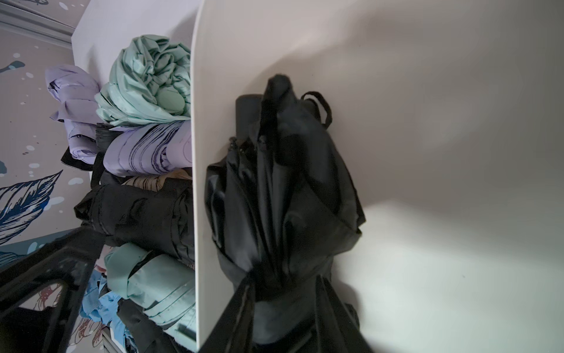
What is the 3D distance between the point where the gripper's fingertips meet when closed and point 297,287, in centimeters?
0.7

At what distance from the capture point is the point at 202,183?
0.360 feet

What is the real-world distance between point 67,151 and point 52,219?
28.5 cm

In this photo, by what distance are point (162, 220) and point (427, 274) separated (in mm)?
206

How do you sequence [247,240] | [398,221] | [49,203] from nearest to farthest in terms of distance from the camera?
[247,240]
[398,221]
[49,203]

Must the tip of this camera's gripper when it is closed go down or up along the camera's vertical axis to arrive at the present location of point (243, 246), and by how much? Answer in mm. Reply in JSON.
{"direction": "up", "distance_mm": 19}

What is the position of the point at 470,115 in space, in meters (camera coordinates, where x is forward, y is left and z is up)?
(0.100, -0.095, 0.028)

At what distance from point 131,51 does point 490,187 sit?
9.46 inches

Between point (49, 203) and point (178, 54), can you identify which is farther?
point (49, 203)

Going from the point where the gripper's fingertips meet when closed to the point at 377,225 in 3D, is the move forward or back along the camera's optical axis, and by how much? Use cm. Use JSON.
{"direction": "forward", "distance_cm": 3.5}

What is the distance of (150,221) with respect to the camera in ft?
0.597

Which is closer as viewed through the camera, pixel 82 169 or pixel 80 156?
pixel 80 156

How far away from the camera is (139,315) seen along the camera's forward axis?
25.1cm

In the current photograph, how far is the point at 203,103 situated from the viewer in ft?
0.347

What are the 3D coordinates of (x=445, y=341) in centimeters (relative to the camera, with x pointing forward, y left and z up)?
(11.4, -9.4, -9.0)

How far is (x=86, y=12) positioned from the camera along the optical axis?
404 millimetres

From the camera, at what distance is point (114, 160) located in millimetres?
231

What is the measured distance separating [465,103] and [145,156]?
25.0 cm

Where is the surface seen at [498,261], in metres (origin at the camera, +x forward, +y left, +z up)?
(0.100, -0.109, -0.041)

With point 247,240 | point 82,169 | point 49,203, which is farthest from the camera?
point 49,203

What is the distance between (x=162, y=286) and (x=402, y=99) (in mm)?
230

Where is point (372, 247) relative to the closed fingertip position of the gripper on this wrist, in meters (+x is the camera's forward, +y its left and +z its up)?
(0.038, -0.060, 0.005)

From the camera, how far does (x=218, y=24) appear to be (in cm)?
9.8

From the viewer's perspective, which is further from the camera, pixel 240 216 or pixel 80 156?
pixel 80 156

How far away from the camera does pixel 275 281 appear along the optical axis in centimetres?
9.1

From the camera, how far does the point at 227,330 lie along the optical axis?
65 millimetres
